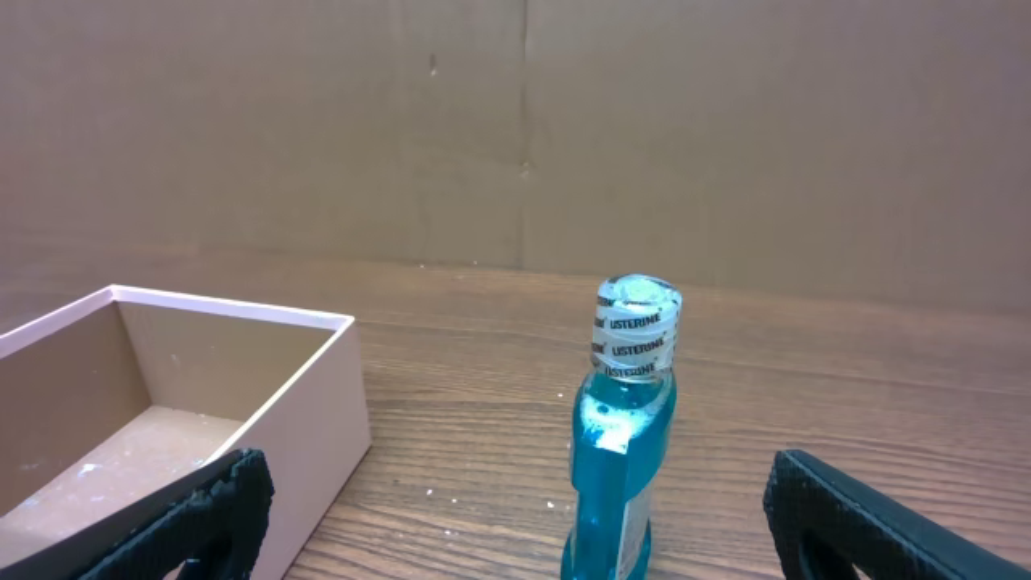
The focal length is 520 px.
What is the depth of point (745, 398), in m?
0.417
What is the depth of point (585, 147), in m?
0.562
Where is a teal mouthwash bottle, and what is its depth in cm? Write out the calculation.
Position in the image: (629, 389)
Edge pixels: (572, 422), (668, 438)
Apparent size = sqrt((668 - 572)^2 + (438 - 422)^2) = 97 px
Actual size ≈ 3.7 cm
Distance from the camera = focal length * actual size / apparent size = 520 * 3.7 / 97 = 19.8 cm
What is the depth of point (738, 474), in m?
0.344
